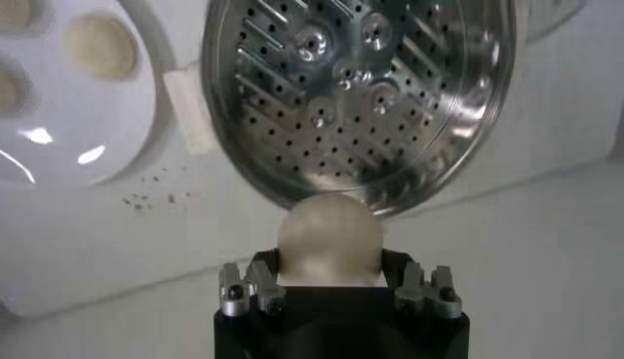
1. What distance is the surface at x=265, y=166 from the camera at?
388 millimetres.
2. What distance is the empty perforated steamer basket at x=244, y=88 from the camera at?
354 millimetres.
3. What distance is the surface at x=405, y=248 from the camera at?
558 millimetres.
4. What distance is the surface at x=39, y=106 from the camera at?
446 millimetres.
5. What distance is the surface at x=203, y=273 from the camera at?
600 millimetres.
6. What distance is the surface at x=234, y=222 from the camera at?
572 millimetres.
